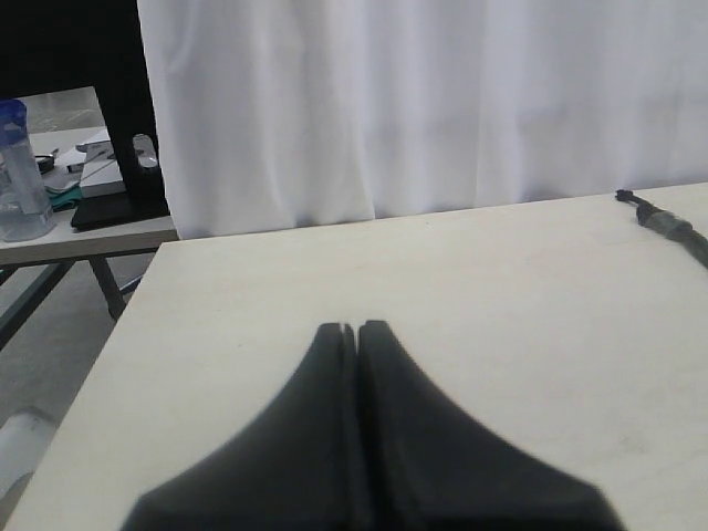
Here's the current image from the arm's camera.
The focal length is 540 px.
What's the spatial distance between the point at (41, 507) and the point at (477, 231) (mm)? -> Somewhere around 490 millimeters.
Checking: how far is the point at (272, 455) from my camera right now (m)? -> Its depth is about 0.066 meters.
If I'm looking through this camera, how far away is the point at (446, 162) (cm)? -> 67.9 centimeters, roughly.
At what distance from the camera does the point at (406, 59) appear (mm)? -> 621 millimeters or so.
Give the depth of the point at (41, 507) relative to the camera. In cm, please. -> The camera is 34.6 centimeters from the point at (41, 507).
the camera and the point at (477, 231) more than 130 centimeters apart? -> No.
